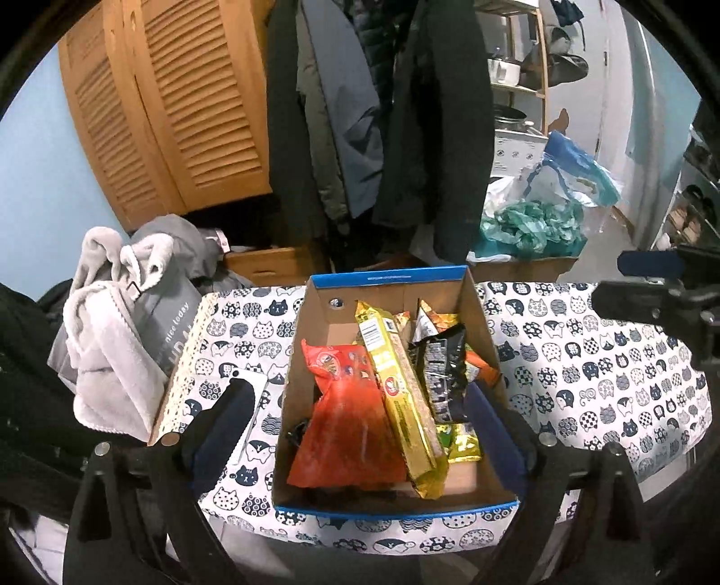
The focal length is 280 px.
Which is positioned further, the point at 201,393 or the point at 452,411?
the point at 201,393

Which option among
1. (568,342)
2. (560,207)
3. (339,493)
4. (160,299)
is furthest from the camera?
(560,207)

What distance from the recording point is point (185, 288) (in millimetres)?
505

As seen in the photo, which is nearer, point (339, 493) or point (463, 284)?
point (339, 493)

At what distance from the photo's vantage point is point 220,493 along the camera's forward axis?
0.286 metres

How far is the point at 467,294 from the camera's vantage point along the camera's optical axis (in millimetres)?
365

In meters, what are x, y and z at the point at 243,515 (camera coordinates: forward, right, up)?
(0.264, -0.153, -0.282)

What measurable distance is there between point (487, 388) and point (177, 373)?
0.512 metres

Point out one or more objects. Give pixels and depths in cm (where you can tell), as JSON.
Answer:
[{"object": "cat-print table", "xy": [607, 360]}, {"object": "red-orange bag", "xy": [348, 414], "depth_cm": 21.7}, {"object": "white phone", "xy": [257, 381]}, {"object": "blue-rimmed cardboard box", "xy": [387, 275], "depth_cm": 37.9}, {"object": "black packet", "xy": [443, 369], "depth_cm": 26.5}, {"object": "long yellow packet", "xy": [400, 396], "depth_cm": 25.2}]

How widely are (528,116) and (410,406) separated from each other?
99.1 cm

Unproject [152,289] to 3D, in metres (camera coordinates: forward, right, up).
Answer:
(0.416, -0.389, 0.027)

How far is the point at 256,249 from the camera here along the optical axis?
0.922m

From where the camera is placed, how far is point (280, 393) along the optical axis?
15.63 inches

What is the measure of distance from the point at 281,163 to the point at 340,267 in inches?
17.85

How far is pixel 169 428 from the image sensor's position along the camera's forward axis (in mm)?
353

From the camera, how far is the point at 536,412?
0.989 feet

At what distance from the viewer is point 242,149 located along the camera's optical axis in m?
0.599

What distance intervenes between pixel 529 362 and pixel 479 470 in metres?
0.185
